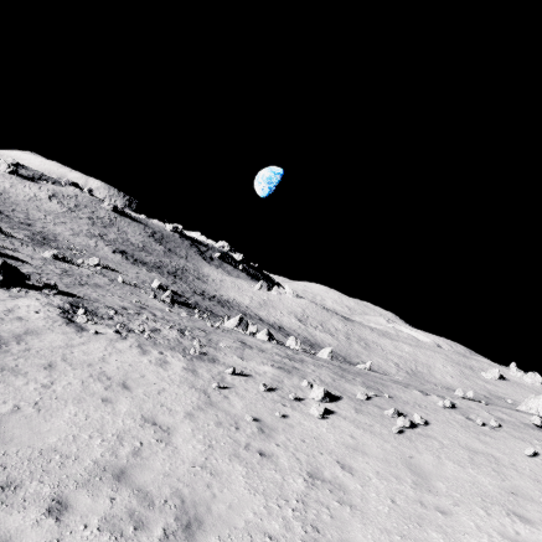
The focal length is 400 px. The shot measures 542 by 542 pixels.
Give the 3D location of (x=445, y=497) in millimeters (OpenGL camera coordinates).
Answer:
(4076, -5324, -8322)

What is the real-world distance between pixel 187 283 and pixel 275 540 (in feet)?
228

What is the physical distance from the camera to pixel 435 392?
1840 centimetres

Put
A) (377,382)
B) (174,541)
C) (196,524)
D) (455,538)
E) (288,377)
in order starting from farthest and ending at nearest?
(377,382) → (288,377) → (455,538) → (196,524) → (174,541)

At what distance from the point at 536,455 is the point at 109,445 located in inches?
491

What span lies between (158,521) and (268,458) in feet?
10.1

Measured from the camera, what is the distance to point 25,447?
7.51m

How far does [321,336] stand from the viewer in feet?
232

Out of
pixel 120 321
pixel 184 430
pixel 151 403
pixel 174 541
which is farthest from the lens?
pixel 120 321

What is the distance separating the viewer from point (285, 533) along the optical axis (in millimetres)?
6460

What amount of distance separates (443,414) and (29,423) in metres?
13.0

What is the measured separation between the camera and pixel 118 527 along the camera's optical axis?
5955 millimetres

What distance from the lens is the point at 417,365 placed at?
70.2 meters

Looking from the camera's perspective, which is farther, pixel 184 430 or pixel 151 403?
pixel 151 403

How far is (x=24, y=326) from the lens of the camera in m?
14.4

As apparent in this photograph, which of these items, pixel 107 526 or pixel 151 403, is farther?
pixel 151 403

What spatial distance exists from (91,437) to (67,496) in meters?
1.90

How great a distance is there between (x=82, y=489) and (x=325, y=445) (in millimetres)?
5776

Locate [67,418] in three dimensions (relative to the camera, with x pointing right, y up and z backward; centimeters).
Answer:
(-436, -329, -880)

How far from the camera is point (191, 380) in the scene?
42.4 ft

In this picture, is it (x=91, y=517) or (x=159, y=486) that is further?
(x=159, y=486)

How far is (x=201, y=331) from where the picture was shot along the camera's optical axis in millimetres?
22682

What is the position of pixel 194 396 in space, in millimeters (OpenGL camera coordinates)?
(-2201, -3767, -11564)
